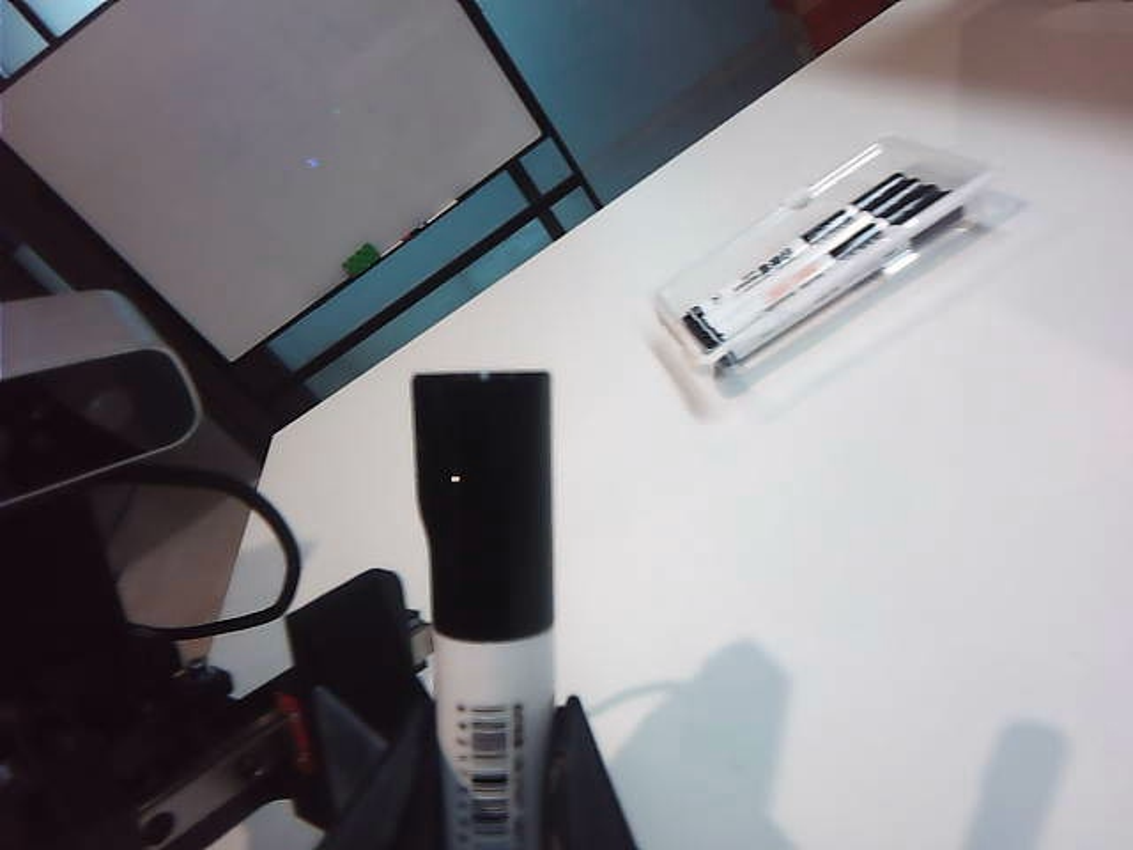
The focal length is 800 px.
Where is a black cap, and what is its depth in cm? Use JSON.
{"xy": [482, 424], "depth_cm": 8.8}
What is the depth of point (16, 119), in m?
2.032
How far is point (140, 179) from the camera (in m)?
2.163
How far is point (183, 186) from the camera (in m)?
2.193
